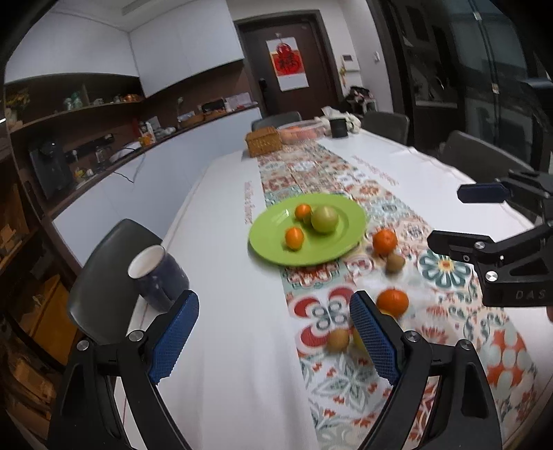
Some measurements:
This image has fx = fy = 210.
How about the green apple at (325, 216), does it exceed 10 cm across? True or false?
False.

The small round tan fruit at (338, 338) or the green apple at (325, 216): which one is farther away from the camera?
The green apple.

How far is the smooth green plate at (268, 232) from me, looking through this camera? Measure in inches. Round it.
Around 16 in.

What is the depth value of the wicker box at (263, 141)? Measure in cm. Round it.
Around 92 cm.

